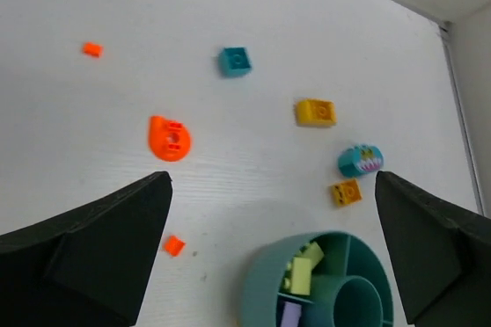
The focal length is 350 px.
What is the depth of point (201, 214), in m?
0.376
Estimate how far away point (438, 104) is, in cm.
70.1
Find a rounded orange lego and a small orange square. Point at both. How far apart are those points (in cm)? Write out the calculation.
Rounded orange lego: at (169, 136), depth ≈ 37.7 cm
Small orange square: at (174, 244), depth ≈ 34.6 cm
Offset in the image plane ≈ 11.1 cm
Depth offset = 37.7 − 34.6 = 3.1 cm
Straight-line distance = √(offset in the image plane² + depth offset²) = √(11.1² + 3.1²) = 11.5 cm
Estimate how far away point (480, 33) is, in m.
0.805
